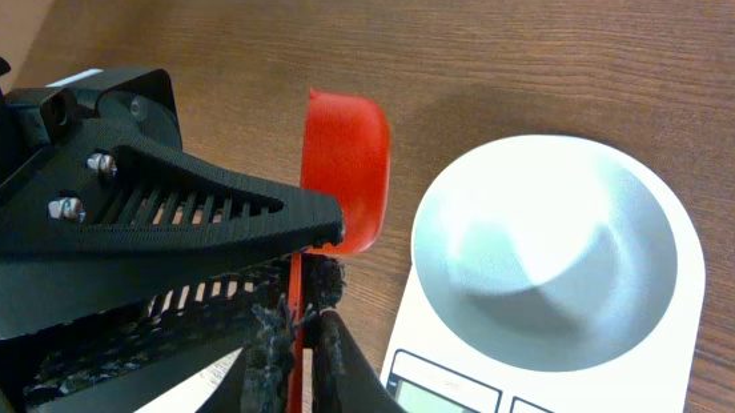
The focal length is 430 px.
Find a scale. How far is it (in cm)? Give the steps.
Location: (547, 319)
Edge pixels: (409, 274), (705, 274)
Apparent size = 705 - 409 = 296 px
Physical size ≈ 15.2 cm
Distance = focal length * physical size / apparent size = 430 * 15.2 / 296 = 22.1 cm
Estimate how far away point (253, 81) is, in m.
0.467
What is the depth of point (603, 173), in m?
0.220
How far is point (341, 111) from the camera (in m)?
0.141
